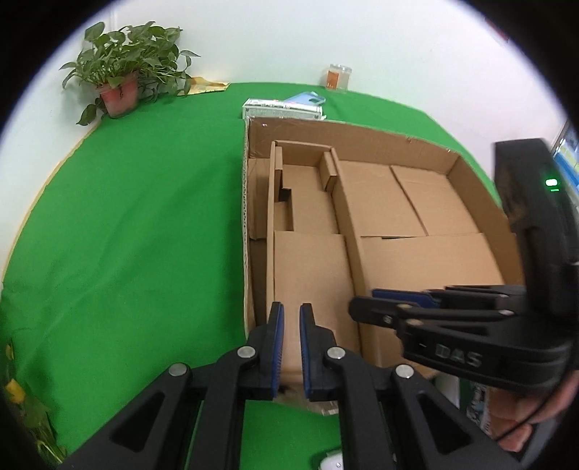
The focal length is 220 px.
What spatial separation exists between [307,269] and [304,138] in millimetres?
221

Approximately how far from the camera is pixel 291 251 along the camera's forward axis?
19.6cm

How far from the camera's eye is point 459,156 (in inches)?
13.43

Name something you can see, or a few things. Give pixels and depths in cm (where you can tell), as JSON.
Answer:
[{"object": "long narrow cardboard tray", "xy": [308, 267], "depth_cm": 18.9}, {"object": "blue phone case", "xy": [308, 98], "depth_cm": 54.5}, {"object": "jar", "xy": [340, 77], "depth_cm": 60.6}, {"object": "potted plant", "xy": [119, 72]}, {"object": "flat printed packet", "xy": [282, 108], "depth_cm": 41.5}, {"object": "large open cardboard box", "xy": [362, 131], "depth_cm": 30.8}]

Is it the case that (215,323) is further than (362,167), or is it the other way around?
(362,167)

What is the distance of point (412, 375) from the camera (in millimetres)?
61

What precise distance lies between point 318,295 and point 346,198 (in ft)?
0.34

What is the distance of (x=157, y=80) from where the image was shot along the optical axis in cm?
46.5

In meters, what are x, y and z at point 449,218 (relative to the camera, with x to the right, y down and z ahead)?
(0.283, -0.054, 0.319)

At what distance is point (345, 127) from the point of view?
301 mm

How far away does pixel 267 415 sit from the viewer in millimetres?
160

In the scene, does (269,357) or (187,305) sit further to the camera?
(187,305)

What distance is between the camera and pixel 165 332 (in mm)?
188

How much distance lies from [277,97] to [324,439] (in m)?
0.75

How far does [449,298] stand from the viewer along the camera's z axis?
0.12 metres

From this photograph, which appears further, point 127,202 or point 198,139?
point 198,139

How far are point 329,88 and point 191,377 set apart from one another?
882 millimetres

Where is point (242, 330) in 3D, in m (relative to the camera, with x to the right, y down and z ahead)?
(-0.046, 0.078, 0.201)
